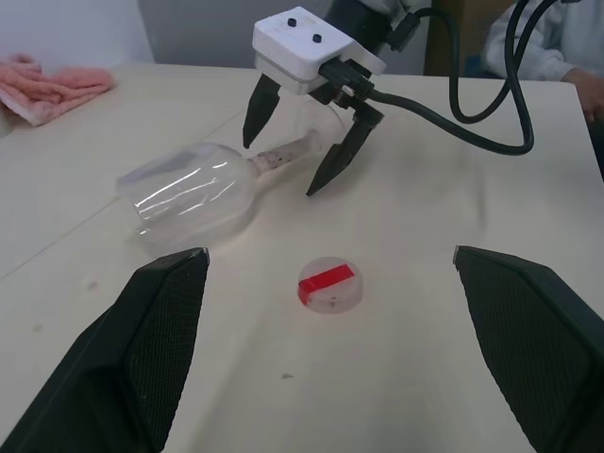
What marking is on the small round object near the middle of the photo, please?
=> A red stripe
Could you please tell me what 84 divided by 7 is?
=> 84 divided by 7 is 12.
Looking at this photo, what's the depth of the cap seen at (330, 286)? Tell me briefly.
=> The distance from the camera to the cap seen at (330, 286) is 219 millimetres.
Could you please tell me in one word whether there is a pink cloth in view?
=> Yes
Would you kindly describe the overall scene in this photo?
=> A pale tabletop holds a clear container lying on its side and a small round item, with a pink cloth towards the back. Another robotic gripper reaches in from the top, with black cables trailing from it, while dark gripper fingers frame the lower corners. Part of a person in light clothing can be seen at the upper right.
